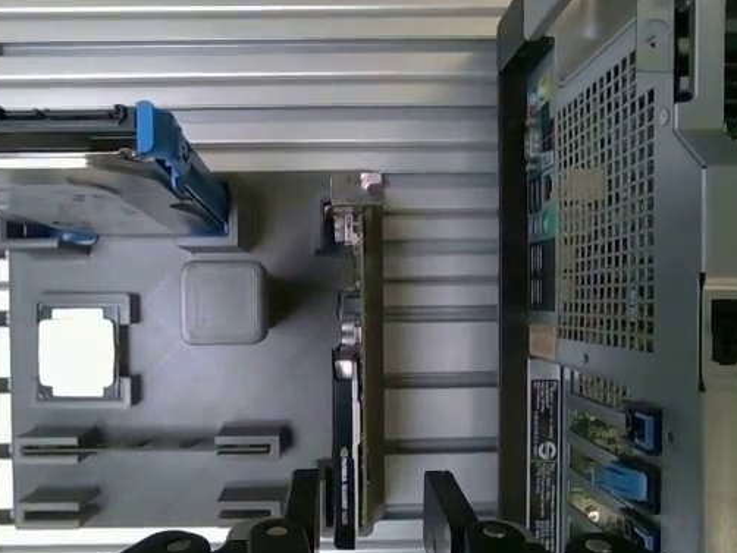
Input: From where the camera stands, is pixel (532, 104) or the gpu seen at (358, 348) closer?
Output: the gpu seen at (358, 348)
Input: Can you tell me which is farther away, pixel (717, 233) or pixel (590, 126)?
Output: pixel (590, 126)
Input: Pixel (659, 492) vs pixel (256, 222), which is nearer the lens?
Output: pixel (659, 492)
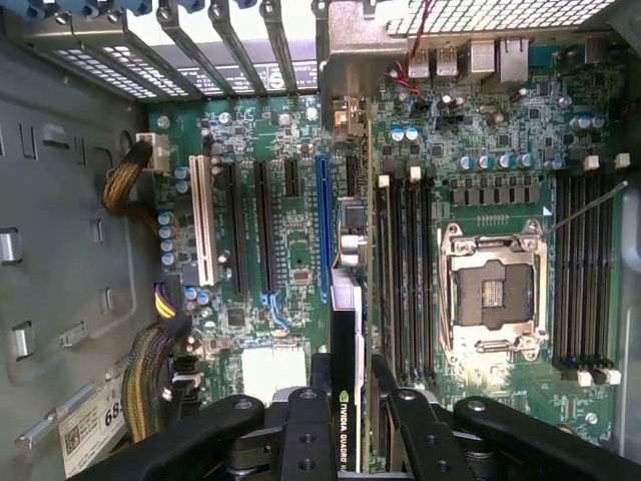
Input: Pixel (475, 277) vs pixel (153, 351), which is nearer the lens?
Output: pixel (153, 351)
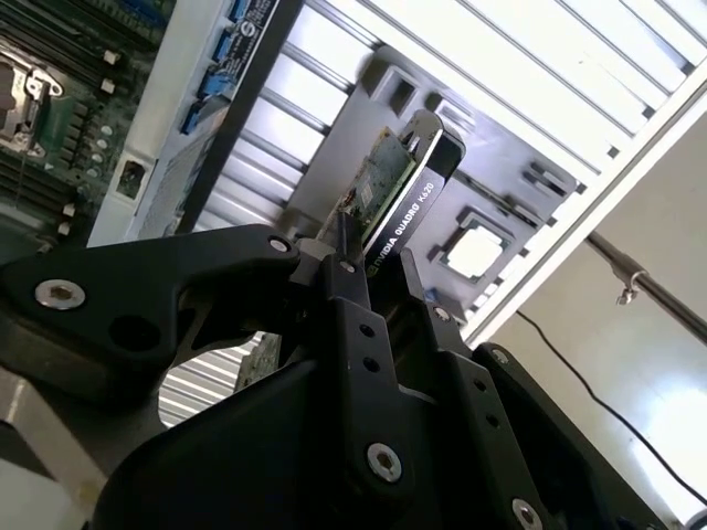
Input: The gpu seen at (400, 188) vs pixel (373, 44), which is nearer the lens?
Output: the gpu seen at (400, 188)
